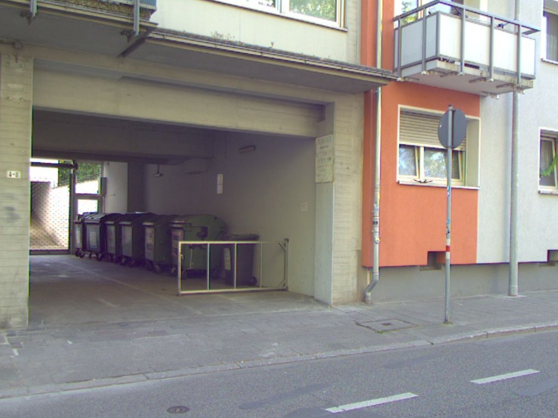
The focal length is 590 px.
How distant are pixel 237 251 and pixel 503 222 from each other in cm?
552

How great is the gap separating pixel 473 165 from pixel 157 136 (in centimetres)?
709

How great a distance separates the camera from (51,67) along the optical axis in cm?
821

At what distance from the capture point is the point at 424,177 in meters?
11.4

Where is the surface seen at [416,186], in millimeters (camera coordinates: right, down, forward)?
(2536, -397, 10914)

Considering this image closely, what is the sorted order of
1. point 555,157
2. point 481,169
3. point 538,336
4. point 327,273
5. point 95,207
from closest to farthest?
point 538,336, point 327,273, point 481,169, point 555,157, point 95,207

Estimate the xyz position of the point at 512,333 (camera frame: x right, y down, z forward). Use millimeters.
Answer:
(3339, 1713, 8441)

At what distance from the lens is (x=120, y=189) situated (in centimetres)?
1932

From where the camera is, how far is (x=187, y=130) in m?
14.3

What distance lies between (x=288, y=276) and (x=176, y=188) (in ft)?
20.4

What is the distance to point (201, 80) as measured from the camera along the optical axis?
29.3 feet

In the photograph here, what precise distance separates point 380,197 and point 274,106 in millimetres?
2427

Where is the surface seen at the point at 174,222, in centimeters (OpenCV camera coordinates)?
(-239, 29, 1337)

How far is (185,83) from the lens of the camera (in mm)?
9286

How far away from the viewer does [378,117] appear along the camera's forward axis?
34.2 ft

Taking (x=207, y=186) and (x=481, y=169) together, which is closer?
(x=481, y=169)

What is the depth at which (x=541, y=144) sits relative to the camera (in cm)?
1387

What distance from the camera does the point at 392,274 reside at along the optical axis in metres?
10.8

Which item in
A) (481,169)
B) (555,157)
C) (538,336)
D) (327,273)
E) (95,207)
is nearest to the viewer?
(538,336)

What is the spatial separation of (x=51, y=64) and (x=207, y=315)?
13.3 feet

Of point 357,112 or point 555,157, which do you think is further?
point 555,157

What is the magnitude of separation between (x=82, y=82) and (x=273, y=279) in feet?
17.8

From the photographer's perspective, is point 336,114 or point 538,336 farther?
point 336,114
